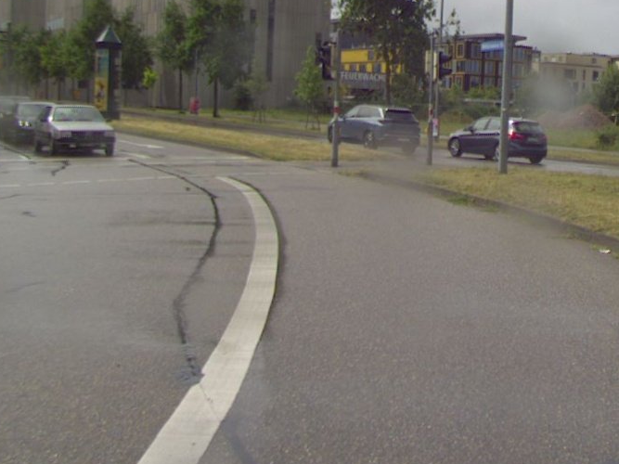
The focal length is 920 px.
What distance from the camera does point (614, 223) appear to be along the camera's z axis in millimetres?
10691

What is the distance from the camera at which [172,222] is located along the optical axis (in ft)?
41.2

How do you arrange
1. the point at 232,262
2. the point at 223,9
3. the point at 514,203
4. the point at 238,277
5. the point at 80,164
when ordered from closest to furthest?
the point at 238,277 → the point at 232,262 → the point at 514,203 → the point at 80,164 → the point at 223,9

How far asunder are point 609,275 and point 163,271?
4.16m

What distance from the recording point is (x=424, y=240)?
10.5 metres

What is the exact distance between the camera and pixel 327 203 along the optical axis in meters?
14.6

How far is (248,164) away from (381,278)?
1538 centimetres

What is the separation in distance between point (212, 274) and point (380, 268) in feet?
5.19

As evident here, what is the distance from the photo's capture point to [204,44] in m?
80.0

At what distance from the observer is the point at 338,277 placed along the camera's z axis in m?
8.43

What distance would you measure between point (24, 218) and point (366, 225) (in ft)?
15.1

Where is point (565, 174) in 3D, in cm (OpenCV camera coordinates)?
(532, -113, 1864)

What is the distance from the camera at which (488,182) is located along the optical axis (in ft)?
53.8

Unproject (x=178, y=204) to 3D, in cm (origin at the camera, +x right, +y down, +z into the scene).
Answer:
(-197, -43, 1459)

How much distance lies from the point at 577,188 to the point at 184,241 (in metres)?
7.83

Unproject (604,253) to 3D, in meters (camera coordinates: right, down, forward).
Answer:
(3.19, 0.24, 9.71)

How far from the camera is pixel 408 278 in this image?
8.31 meters

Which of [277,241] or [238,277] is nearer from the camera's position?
[238,277]

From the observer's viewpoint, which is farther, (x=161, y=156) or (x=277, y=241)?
(x=161, y=156)

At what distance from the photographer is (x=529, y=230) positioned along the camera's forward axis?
11.4 m

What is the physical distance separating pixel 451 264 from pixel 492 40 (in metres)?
12.5

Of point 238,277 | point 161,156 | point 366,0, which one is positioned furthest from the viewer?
point 366,0
